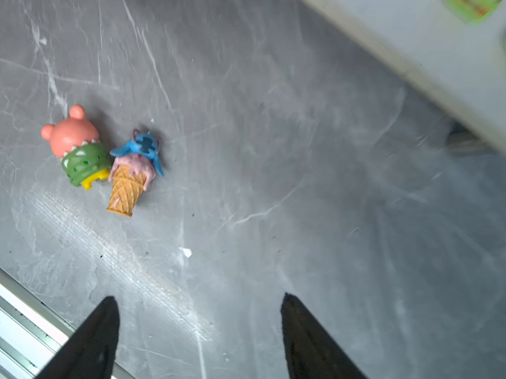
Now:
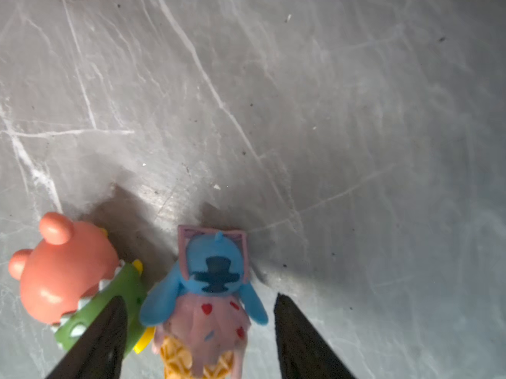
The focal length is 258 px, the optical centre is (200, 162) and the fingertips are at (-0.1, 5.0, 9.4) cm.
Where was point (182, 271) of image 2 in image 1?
[131, 140]
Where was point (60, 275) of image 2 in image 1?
[76, 132]
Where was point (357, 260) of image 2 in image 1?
[204, 160]
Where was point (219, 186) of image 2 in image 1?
[153, 120]
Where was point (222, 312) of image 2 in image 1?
[145, 160]
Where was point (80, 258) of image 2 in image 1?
[86, 127]
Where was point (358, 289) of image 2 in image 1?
[203, 173]
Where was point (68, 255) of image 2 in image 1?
[81, 124]
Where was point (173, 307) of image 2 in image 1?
[125, 154]
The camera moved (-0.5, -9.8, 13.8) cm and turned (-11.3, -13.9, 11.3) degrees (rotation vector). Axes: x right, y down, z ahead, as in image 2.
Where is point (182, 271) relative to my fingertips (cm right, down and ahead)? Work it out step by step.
Same point in image 1: (131, 140)
Lens distortion: small
With the camera's turn undone = (131, 140) rotated by (11.3, 13.9, -11.3) degrees = (186, 97)
Parallax in y = 97 − 271 = -174 px
Pixels from centre = 97 − 162 = -65 px
Depth = (focal length × move down − pixels from centre × move ahead) ÷ parallax = (258 × (-9.8) − (-65) × 13.8) ÷ (-174) = (-2528.4 − (-897)) ÷ (-174) = -1631.4 ÷ (-174) = 9.4 cm
Right of the camera ≈ -0.6 cm
Down from the camera ≈ 3.7 cm
From the fingertips = (right, down, depth) − fingertips = (-0.6, 3.7, 9.4) − (-0.1, 5.0, 9.4) = (-0.5, -1.3, 0.0) cm
Between the fingers? maybe
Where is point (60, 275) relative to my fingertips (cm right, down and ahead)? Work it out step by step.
Same point in image 1: (76, 132)
Lens distortion: small
With the camera's turn undone = (76, 132) rotated by (11.3, 13.9, -11.3) degrees = (135, 102)
Parallax in y = 102 − 275 = -173 px
Pixels from centre = 102 − 162 = -60 px
Depth = (focal length × move down − pixels from centre × move ahead) ÷ parallax = (258 × (-9.8) − (-60) × 13.8) ÷ (-173) = (-2528.4 − (-828)) ÷ (-173) = -1700.4 ÷ (-173) = 9.8 cm
Right of the camera ≈ -5.3 cm
Down from the camera ≈ 4.0 cm
From the fingertips = (right, down, depth) − fingertips = (-5.3, 4.0, 9.8) − (-0.1, 5.0, 9.4) = (-5.2, -1.0, 0.4) cm
Between the fingers? no
